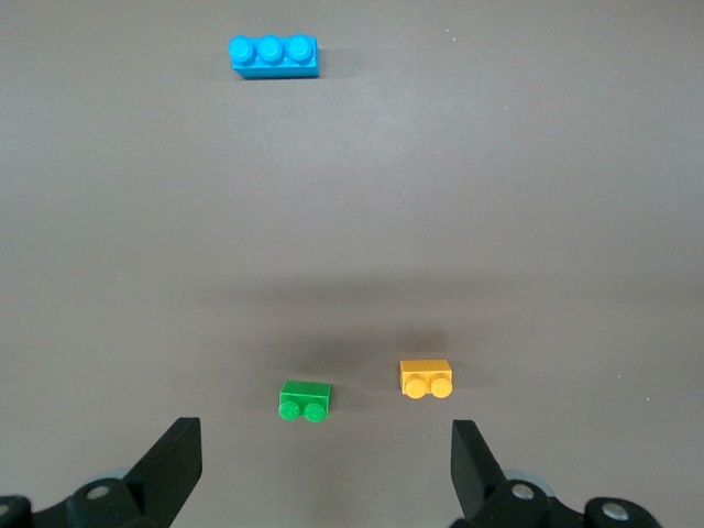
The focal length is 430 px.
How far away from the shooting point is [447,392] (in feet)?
1.705

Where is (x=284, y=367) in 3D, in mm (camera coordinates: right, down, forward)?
(-95, 133, 573)

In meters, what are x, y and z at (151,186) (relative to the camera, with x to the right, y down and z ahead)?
(-0.255, -0.103, 0.530)

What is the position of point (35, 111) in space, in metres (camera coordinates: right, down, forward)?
(-0.389, -0.191, 0.514)

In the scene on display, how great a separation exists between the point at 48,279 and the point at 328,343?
1.231ft

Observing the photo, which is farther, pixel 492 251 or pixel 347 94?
pixel 492 251

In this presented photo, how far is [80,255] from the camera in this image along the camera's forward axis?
1.795ft

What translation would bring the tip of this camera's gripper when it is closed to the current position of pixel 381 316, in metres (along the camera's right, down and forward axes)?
(0.044, 0.000, 0.394)

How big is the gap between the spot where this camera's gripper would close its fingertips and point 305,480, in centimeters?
50.5

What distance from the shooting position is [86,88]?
50.9 cm

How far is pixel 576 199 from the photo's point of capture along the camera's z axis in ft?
1.729

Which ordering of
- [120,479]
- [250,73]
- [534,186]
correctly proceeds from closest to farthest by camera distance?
[120,479] → [250,73] → [534,186]

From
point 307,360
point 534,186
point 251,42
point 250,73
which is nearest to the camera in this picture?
point 251,42

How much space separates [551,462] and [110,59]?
0.775m

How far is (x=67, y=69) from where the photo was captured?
19.89 inches

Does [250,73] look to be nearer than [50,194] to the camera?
Yes

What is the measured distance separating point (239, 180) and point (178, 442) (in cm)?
43.7

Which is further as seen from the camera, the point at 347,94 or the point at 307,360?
the point at 307,360

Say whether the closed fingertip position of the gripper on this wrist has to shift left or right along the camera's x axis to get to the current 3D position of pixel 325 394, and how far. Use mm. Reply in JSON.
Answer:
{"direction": "left", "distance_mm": 29}

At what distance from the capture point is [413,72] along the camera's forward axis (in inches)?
19.77

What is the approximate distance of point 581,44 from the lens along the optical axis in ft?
1.621

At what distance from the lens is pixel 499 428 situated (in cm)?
58.5

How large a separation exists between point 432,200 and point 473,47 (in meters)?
0.183

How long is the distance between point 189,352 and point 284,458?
7.83 inches

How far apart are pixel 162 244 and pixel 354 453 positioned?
1.260 feet

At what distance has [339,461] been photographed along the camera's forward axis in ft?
1.962

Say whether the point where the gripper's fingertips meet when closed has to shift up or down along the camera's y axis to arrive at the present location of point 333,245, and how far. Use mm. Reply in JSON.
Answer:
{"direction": "up", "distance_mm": 91}
